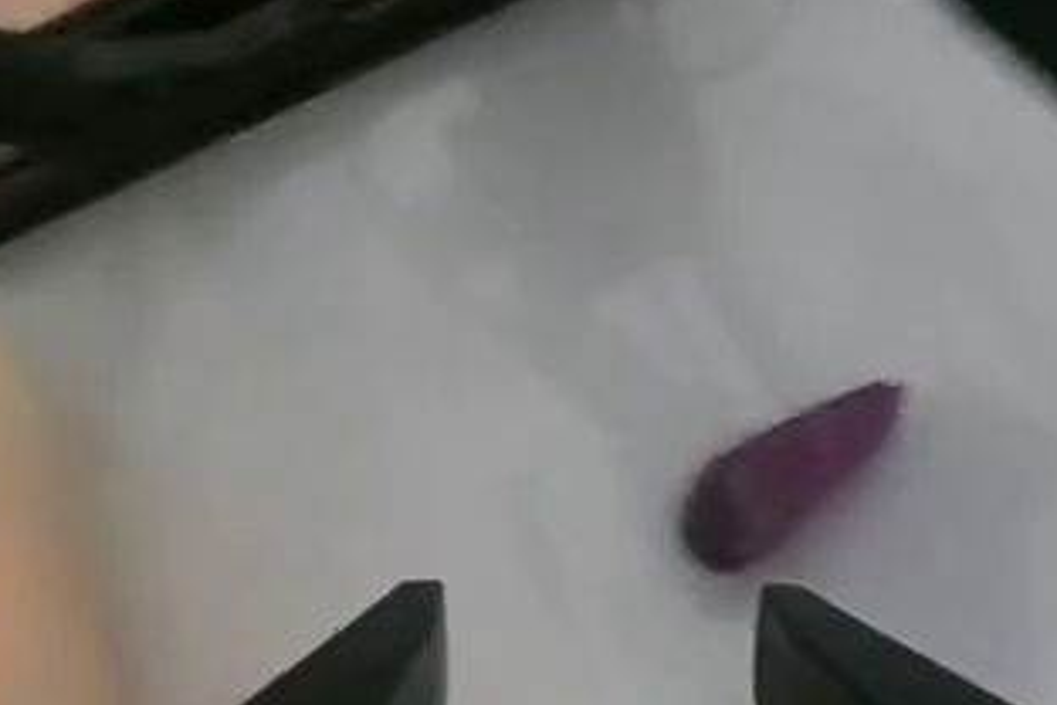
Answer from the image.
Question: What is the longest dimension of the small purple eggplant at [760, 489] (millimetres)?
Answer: The length of the small purple eggplant at [760, 489] is about 54 mm.

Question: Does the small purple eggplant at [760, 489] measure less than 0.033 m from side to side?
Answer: Yes.

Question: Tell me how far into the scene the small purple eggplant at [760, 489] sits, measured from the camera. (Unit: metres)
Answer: The distance between the lens and the small purple eggplant at [760, 489] is 0.219 m.

